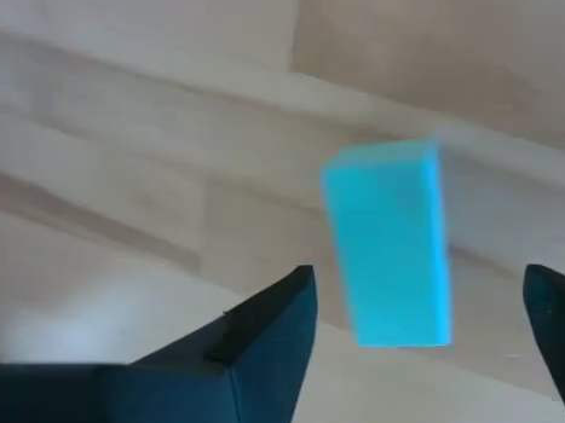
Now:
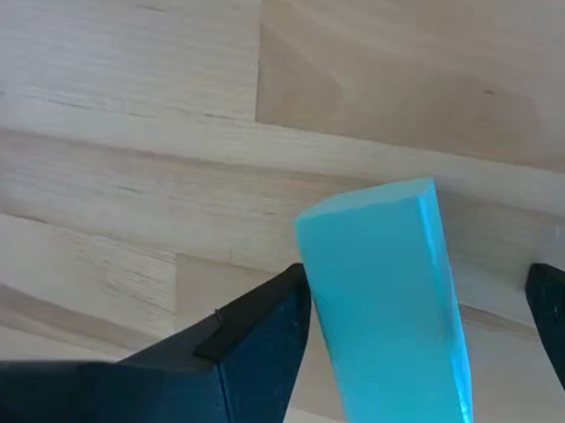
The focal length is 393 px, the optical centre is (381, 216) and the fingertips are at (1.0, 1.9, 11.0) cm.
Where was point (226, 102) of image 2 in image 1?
[264, 51]
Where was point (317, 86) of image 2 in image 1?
[344, 47]
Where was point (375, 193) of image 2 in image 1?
[388, 152]
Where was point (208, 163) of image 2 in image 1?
[242, 102]
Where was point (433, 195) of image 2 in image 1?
[438, 156]
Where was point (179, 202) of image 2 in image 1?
[215, 133]
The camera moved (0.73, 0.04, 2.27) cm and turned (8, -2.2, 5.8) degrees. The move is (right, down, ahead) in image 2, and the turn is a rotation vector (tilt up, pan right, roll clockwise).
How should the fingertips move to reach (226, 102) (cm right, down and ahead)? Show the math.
Same point in image 1: (264, 51)
Lens distortion: small
Without the rotation = (264, 51) rotated by (-8, 2.2, -5.8) degrees = (273, 125)
Disparity in x = 273 − 226 = 47 px
Pixels from centre = 273 − 381 = -108 px
Depth = (focal length × move right − pixels from centre × move ahead) ÷ disparity = (393 × 0.73 − (-108) × 2.27) ÷ 47 = (286.89 − (-245.16)) ÷ 47 = 532.05 ÷ 47 = 11.3 cm
Right of the camera = (x − centre x) × depth ÷ focal length = (226 − 381) × 11.3 ÷ 393 = -4.5 cm
Down from the camera = (y − centre y) × depth ÷ focal length = (102 − 216) × 11.3 ÷ 393 = -3.3 cm
Offset = (right, down, depth) − fingertips = (-4.5, -3.3, 11.3) − (1.0, 1.9, 11.0) = (-5.5, -5.2, 0.3) cm
Is that point where the fingertips would close? no
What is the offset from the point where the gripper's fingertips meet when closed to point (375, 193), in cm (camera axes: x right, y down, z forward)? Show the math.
Same point in image 1: (388, 152)
Lens distortion: small
Without the rotation = (388, 152) rotated by (-8, 2.2, -5.8) degrees = (399, 206)
Disparity in x = 399 − 375 = 24 px
Pixels from centre = 399 − 381 = 18 px
Depth = (focal length × move right − pixels from centre × move ahead) ÷ disparity = (393 × 0.73 − 18 × 2.27) ÷ 24 = (286.89 − 40.86) ÷ 24 = 246.03 ÷ 24 = 10.3 cm
Right of the camera = (x − centre x) × depth ÷ focal length = (375 − 381) × 10.3 ÷ 393 = -0.2 cm
Down from the camera = (y − centre y) × depth ÷ focal length = (193 − 216) × 10.3 ÷ 393 = -0.6 cm
Offset = (right, down, depth) − fingertips = (-0.2, -0.6, 10.3) − (1.0, 1.9, 11.0) = (-1.2, -2.5, -0.7) cm
Is that point where the fingertips would close? no
